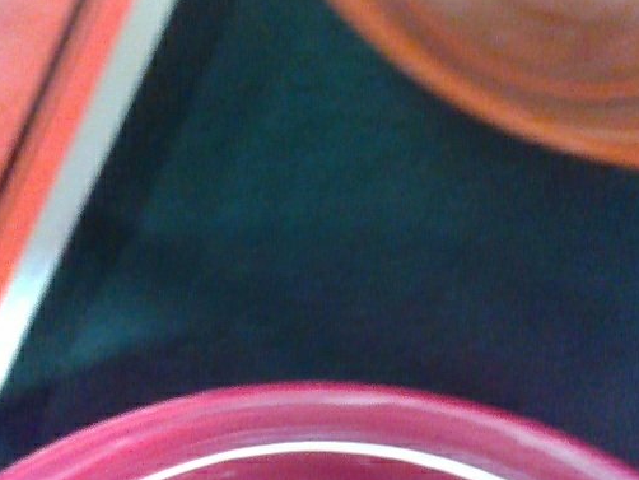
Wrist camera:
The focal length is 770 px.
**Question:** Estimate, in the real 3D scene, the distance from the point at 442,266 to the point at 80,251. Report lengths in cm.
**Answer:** 6.6

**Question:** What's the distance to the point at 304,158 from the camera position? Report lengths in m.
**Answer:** 0.141

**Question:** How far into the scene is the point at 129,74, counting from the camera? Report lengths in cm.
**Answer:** 13.8

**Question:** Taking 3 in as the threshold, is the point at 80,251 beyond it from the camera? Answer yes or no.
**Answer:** yes

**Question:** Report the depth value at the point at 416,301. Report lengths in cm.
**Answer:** 14.0

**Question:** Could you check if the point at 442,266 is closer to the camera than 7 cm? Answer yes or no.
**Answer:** no

